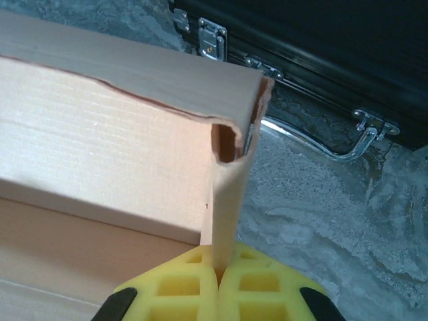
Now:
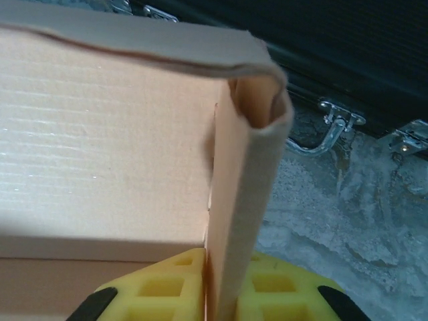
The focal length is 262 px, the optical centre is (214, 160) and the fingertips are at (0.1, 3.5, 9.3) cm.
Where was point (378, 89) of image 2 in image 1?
[413, 100]
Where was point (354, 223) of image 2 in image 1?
[381, 232]
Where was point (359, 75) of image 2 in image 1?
[394, 85]
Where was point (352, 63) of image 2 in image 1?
[388, 74]
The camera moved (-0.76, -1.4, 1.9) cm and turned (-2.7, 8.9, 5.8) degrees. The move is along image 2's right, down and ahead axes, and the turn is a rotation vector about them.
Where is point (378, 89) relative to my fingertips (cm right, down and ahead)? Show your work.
In image 1: (413, 100)
Lens distortion: small
Without the rotation = (413, 100) rotated by (2.7, -8.9, -5.8) degrees = (350, 77)
Disparity in x = 350 - 378 = -28 px
Pixels from centre = 350 - 214 = 136 px
Depth = (focal length × move right - pixels from centre × move ahead) / disparity = (262 × (-0.76) - 136 × 1.9) / (-28) = (-199.12 - 258.4) / (-28) = -457.52 / (-28) = 16.3 cm
Right of the camera = (x - centre x) × depth / focal length = (378 - 214) × 16.3 / 262 = 10.2 cm
Down from the camera = (y - centre y) × depth / focal length = (89 - 160) × 16.3 / 262 = -4.4 cm
Offset = (right, down, depth) - fingertips = (10.2, -4.4, 16.3) - (0.1, 3.5, 9.3) = (10.1, -7.9, 7.0) cm
Between the fingers? no
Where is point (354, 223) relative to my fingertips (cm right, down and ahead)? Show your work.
In image 1: (381, 232)
Lens distortion: small
Without the rotation = (381, 232) rotated by (2.7, -8.9, -5.8) degrees = (332, 200)
Disparity in y = 200 - 223 = -23 px
Pixels from centre = 200 - 160 = 40 px
Depth = (focal length × move down - pixels from centre × move ahead) / disparity = (262 × (-1.4) - 40 × 1.9) / (-23) = (-366.8 - 76) / (-23) = -442.8 / (-23) = 19.3 cm
Right of the camera = (x - centre x) × depth / focal length = (354 - 214) × 19.3 / 262 = 10.3 cm
Down from the camera = (y - centre y) × depth / focal length = (223 - 160) × 19.3 / 262 = 4.6 cm
Offset = (right, down, depth) - fingertips = (10.3, 4.6, 19.3) - (0.1, 3.5, 9.3) = (10.2, 1.1, 10.0) cm
Between the fingers? no
